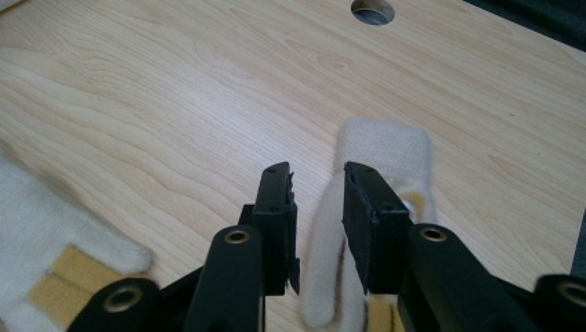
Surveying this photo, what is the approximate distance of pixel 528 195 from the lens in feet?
0.793

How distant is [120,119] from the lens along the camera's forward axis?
0.253m

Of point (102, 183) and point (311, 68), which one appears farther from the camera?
point (311, 68)

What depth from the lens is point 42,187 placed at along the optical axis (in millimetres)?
200

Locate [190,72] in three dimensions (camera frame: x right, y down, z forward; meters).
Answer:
(-0.096, -0.087, 0.280)

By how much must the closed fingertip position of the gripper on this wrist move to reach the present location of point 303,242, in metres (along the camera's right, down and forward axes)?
(-0.001, 0.048, 0.103)

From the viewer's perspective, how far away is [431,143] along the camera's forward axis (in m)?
0.259

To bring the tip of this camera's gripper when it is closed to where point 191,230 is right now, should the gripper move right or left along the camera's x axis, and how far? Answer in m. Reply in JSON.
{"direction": "left", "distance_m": 0.081}

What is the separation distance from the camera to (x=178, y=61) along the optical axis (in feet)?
0.939

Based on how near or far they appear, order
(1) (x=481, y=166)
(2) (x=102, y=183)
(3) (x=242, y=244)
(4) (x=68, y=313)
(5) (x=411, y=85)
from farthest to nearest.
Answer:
(5) (x=411, y=85), (1) (x=481, y=166), (2) (x=102, y=183), (4) (x=68, y=313), (3) (x=242, y=244)

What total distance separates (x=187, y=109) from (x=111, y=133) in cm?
6.4

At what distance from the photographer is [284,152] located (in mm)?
247

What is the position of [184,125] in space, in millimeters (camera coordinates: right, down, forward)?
(-91, -34, 254)

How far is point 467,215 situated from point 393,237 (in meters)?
0.195

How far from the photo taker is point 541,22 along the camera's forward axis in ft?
1.162

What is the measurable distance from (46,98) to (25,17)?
116mm

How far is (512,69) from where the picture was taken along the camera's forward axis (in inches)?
11.96

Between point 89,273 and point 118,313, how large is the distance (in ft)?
0.571

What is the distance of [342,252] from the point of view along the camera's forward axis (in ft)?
0.697

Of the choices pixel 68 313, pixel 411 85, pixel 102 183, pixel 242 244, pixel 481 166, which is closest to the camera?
pixel 242 244

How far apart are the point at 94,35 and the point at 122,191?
180 mm

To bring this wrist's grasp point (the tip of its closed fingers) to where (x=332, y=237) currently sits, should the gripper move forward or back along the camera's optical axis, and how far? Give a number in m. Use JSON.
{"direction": "forward", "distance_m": 0.105}

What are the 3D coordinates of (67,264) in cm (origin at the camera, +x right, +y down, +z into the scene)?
(-14.3, 6.3, 18.9)

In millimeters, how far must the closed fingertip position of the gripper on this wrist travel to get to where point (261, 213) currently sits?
40

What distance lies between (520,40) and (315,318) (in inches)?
14.03

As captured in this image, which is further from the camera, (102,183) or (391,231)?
(102,183)

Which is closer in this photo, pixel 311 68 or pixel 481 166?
pixel 481 166
